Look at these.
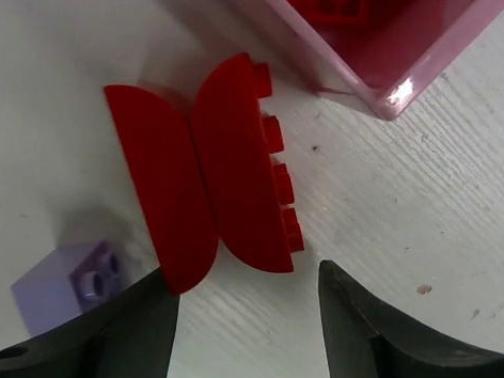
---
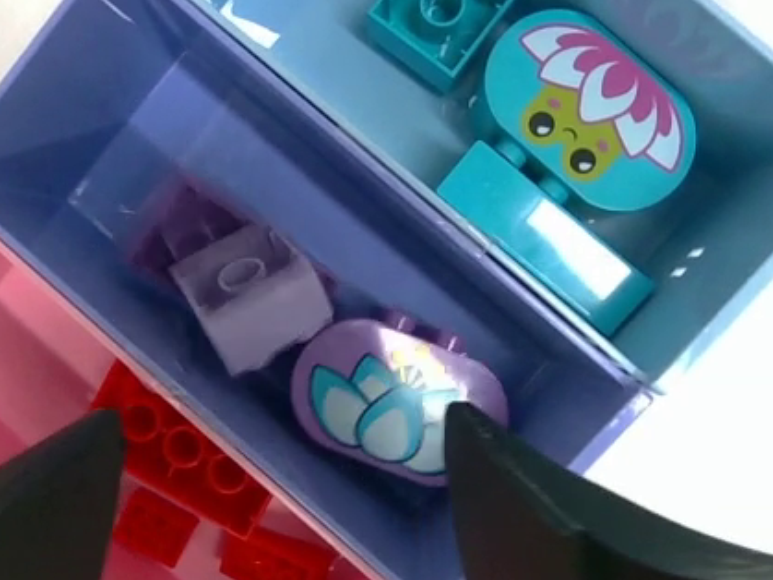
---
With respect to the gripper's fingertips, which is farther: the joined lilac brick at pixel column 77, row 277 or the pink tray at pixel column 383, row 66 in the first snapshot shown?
pink tray
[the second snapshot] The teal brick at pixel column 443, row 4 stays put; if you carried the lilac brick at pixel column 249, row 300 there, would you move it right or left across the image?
right
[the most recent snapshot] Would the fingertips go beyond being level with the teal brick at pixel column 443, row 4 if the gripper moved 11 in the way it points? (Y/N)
Y.
